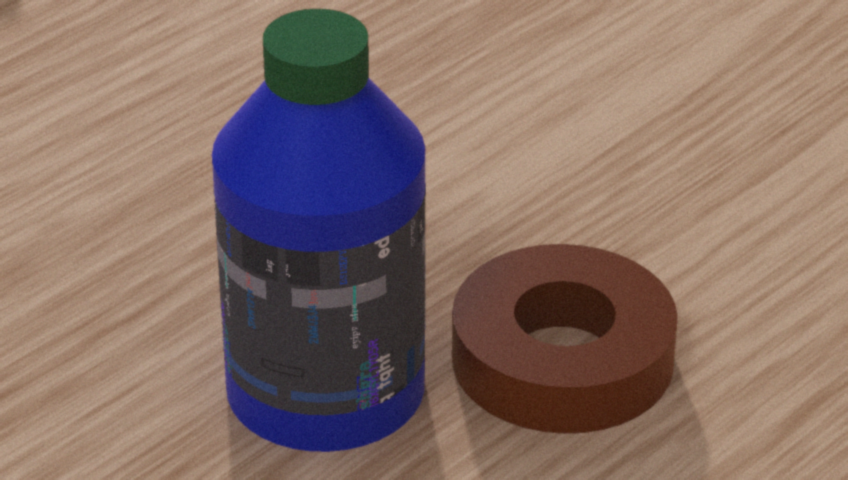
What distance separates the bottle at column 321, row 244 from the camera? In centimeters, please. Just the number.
70.8
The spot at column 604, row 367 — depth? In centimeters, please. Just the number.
76.0
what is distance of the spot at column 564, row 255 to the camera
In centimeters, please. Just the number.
80.4
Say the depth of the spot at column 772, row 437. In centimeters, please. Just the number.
76.3
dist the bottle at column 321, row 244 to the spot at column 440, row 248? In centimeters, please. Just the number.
13.4
